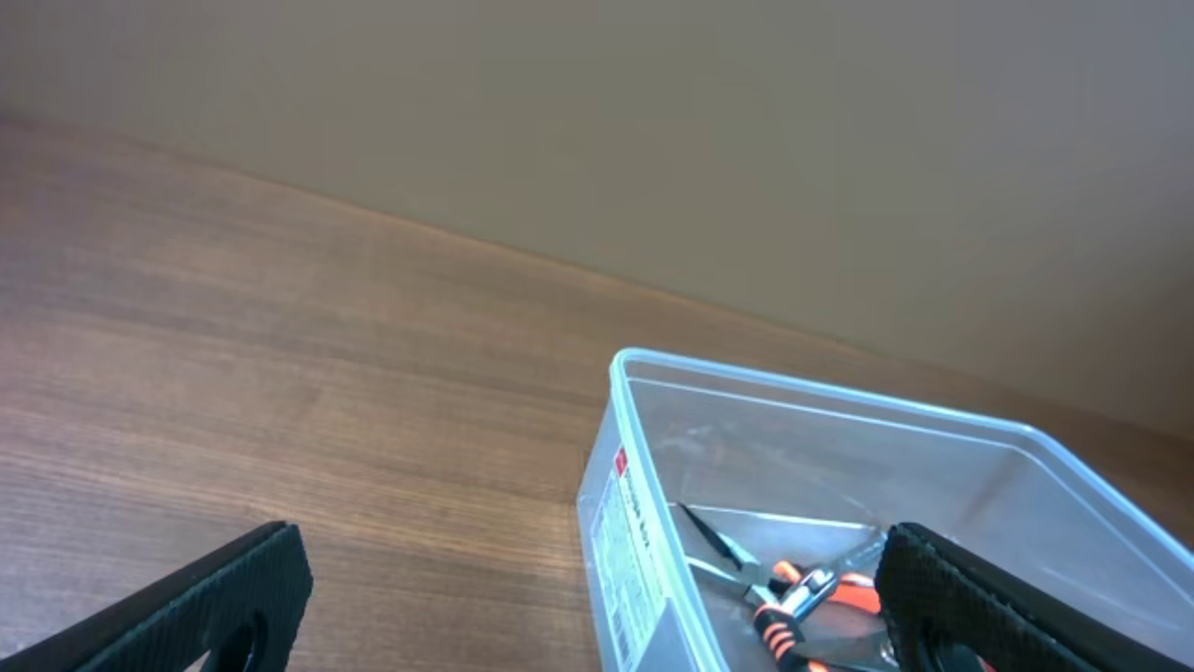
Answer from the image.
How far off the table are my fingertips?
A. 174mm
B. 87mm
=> A
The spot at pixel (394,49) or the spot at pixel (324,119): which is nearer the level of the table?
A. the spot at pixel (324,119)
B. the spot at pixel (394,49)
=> A
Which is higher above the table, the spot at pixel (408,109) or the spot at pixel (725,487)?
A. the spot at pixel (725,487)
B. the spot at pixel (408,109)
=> B
